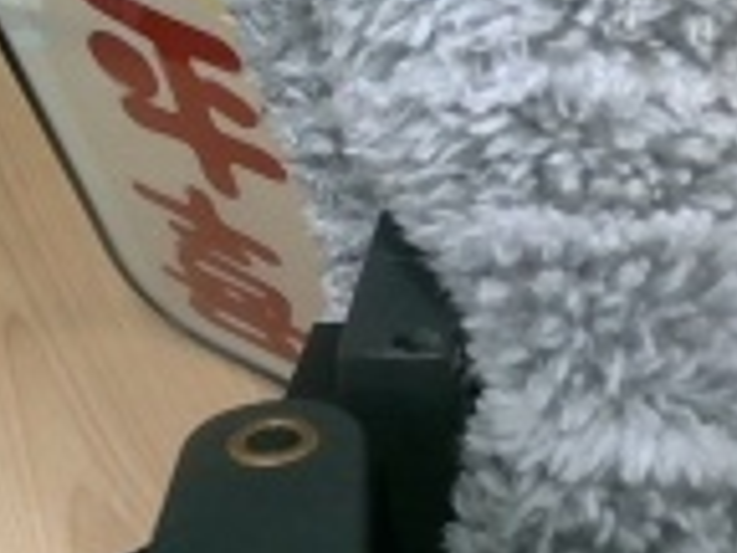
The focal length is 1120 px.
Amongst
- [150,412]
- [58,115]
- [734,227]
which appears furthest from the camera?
[150,412]

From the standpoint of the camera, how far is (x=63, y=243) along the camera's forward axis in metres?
0.343

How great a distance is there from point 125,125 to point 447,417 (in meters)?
0.173

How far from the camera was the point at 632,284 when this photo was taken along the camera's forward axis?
73mm

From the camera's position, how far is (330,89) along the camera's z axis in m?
0.093

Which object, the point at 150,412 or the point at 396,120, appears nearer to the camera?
the point at 396,120

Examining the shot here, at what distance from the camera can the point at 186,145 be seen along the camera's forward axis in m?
0.228

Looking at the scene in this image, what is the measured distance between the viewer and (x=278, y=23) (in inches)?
3.71

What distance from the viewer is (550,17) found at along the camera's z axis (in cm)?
7.4

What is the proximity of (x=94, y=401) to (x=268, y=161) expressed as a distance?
130 millimetres

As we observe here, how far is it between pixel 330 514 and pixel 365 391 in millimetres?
13

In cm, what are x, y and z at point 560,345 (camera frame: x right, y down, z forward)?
(1.3, 0.5, 7.5)

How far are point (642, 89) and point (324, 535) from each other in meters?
0.035

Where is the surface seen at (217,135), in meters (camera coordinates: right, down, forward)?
(-0.028, -0.027, 0.218)

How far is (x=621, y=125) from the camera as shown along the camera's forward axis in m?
0.073

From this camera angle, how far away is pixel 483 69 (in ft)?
0.250

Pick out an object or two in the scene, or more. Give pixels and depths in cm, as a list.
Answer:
- cloth [657,181]: 7.3 cm

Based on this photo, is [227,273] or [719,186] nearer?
[719,186]
